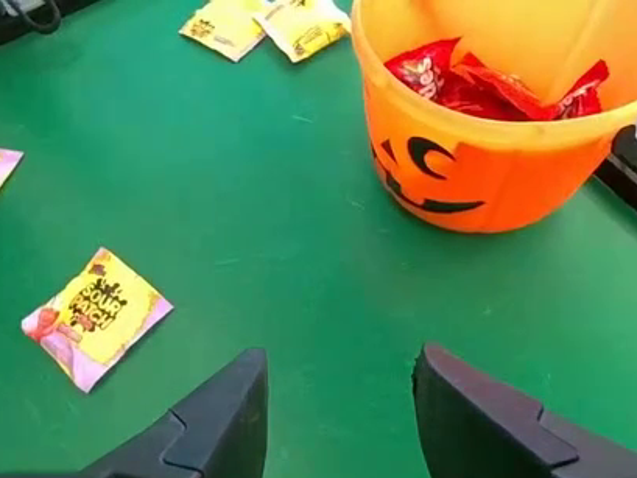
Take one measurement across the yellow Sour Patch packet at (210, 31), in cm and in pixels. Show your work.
Actual size ≈ 8.4 cm
Edge pixels: (179, 31), (263, 31)
Size in the image = 263 − 179 = 84 px
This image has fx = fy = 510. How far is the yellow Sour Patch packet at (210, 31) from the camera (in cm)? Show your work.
Depth = focal length × actual size ÷ size in the image = 510 × 8.4 ÷ 84 = 51.0 cm
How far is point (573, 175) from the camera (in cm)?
29.2
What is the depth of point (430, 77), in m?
0.360
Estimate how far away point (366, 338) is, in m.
0.341
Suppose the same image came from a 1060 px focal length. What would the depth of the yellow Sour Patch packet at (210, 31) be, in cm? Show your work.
Depth = focal length × actual size ÷ size in the image = 1060 × 8.4 ÷ 84 = 106.0 cm
